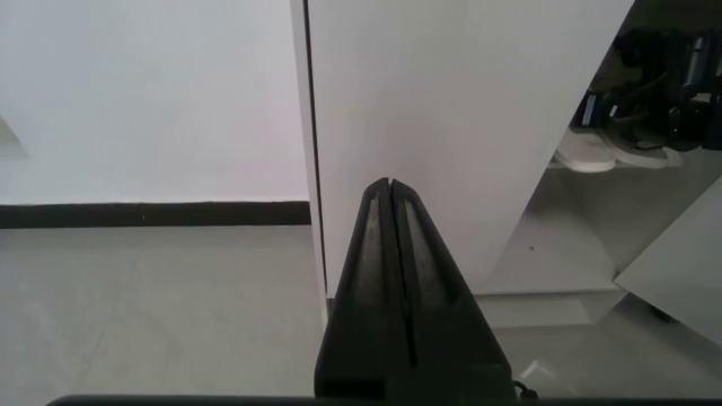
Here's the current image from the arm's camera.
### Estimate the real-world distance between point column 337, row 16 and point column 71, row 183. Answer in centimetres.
Approximately 57.1 cm.

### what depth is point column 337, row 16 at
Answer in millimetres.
Approximately 216 mm.

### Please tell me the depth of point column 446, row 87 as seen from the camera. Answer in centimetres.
Approximately 25.4 cm.

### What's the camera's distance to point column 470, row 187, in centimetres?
Approximately 32.7 cm.

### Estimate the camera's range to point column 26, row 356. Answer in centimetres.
Approximately 51.3 cm.

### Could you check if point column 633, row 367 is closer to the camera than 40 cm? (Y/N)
N.

